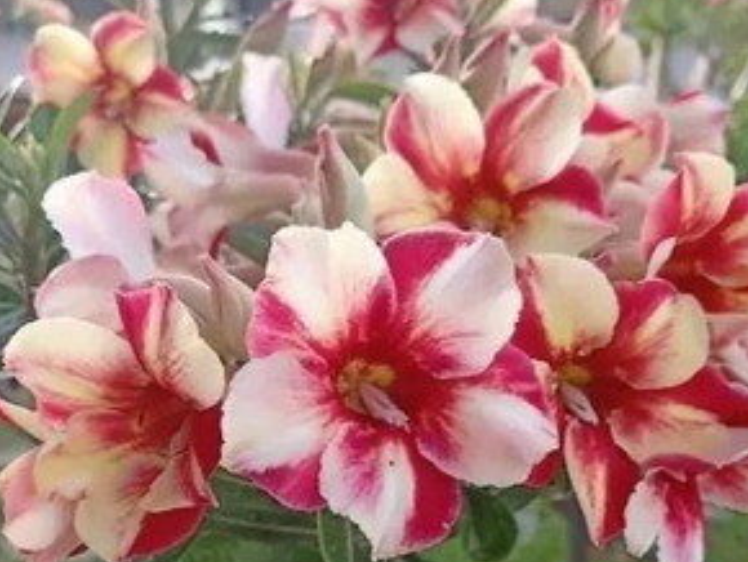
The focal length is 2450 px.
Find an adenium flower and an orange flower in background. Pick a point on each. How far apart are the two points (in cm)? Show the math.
Adenium flower: pixel (385, 382), depth ≈ 48.7 cm
Orange flower in background: pixel (112, 88), depth ≈ 62.2 cm
Gap across the image ≈ 10.8 cm
Depth gap = 62.2 - 48.7 = 13.5 cm
Total distance = √(gap across the image² + depth gap²) = √(10.8² + 13.5²) = 17.3 cm
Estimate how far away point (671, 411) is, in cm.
51.6
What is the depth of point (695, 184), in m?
0.526
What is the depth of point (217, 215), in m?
0.558
